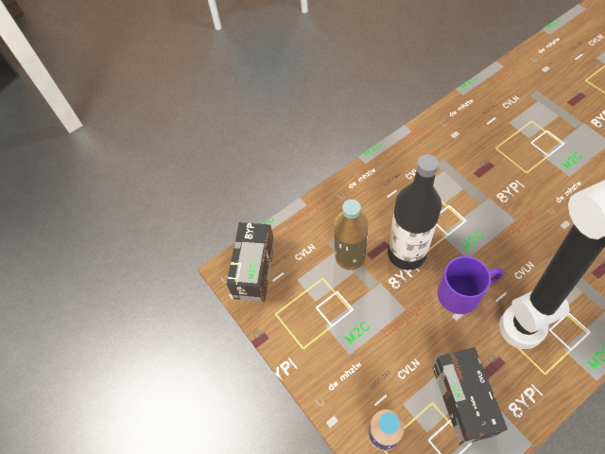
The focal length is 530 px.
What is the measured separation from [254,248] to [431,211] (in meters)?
0.33

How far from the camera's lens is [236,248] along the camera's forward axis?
997 millimetres

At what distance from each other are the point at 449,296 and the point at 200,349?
905mm

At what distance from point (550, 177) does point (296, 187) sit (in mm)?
925

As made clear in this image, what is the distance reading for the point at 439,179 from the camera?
3.698 ft

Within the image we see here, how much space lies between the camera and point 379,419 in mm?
788

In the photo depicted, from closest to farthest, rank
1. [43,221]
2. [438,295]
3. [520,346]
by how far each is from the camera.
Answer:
[520,346], [438,295], [43,221]

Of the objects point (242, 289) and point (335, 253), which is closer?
point (242, 289)

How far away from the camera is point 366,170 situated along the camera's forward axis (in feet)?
3.77

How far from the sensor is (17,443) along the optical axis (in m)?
1.51

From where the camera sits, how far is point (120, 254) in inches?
70.05

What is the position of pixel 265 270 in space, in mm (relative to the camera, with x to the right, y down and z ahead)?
(-70, 80, 995)

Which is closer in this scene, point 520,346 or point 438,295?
point 520,346

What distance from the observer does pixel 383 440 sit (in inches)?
31.56

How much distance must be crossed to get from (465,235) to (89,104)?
1.66 meters

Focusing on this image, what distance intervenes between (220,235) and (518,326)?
1.09 m

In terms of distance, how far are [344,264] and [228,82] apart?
133.4 cm

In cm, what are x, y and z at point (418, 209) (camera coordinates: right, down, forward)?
(18.6, -2.8, 85.3)

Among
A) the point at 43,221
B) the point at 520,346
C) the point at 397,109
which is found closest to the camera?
the point at 520,346

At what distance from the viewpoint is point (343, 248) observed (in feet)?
3.16

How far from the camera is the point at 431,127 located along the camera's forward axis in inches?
47.06

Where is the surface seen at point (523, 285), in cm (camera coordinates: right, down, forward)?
(41.5, 10.9, 100.1)

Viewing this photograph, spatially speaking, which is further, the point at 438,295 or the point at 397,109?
the point at 397,109
